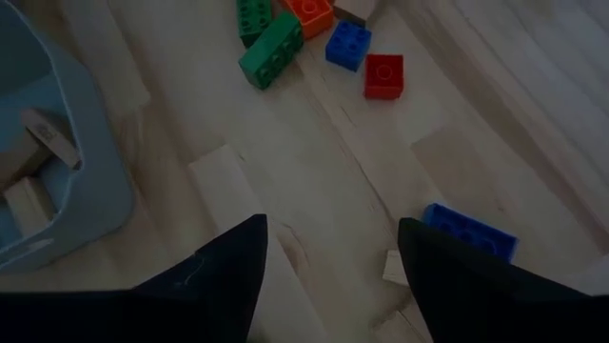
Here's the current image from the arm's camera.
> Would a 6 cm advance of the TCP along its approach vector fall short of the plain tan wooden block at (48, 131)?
yep
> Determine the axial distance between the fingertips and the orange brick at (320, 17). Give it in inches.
8.5
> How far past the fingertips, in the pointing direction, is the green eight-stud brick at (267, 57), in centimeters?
18.6
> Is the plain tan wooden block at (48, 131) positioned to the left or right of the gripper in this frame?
left
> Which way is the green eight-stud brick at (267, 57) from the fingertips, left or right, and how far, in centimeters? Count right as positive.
-4.5
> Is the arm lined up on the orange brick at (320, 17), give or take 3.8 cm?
nope
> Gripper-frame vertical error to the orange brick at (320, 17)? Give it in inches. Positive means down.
-3.5
